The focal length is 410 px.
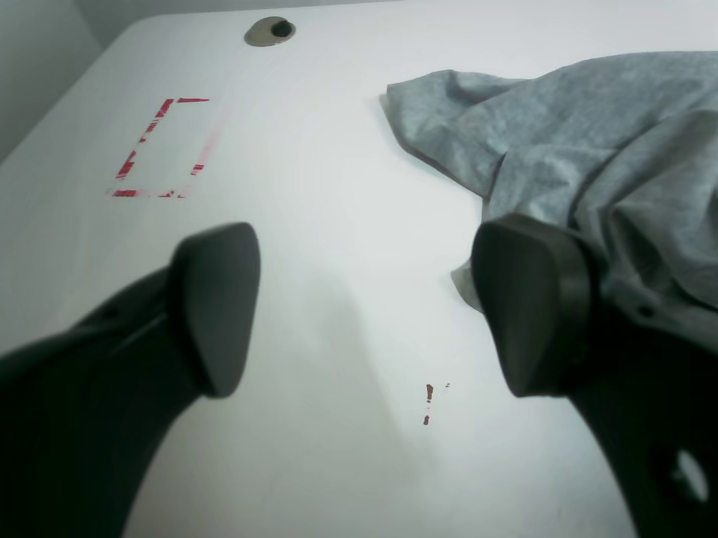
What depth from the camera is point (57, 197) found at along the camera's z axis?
1.317ft

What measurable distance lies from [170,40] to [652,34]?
23.85 inches

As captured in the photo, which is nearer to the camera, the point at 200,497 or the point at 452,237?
the point at 200,497

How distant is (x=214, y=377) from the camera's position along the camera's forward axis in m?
0.086

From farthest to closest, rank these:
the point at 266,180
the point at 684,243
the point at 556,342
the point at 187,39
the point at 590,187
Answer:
the point at 187,39 > the point at 266,180 > the point at 590,187 > the point at 684,243 > the point at 556,342

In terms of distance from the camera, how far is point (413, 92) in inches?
15.18

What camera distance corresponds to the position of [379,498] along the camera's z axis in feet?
0.672

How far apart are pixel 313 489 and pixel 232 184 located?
10.48 inches

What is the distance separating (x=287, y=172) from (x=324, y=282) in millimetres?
131

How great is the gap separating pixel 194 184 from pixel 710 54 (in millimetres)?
441

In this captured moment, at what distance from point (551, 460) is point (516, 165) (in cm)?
20.3

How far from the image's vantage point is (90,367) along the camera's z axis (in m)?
0.065

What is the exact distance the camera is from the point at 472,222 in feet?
0.996

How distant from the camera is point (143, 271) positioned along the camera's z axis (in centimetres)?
32.6

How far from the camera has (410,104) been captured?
37.8cm

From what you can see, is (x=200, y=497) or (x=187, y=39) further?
(x=187, y=39)

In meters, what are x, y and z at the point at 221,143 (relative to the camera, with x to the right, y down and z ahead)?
(-0.135, -0.125, 0.415)

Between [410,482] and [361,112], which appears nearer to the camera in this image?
[410,482]

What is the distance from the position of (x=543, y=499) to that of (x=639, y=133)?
0.857 ft

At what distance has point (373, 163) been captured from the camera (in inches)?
14.30

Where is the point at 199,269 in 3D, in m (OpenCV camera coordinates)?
(-0.031, 0.000, 0.081)

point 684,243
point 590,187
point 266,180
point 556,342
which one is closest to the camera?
point 556,342

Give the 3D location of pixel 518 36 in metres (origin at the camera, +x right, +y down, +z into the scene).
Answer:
(0.186, -0.271, 0.462)
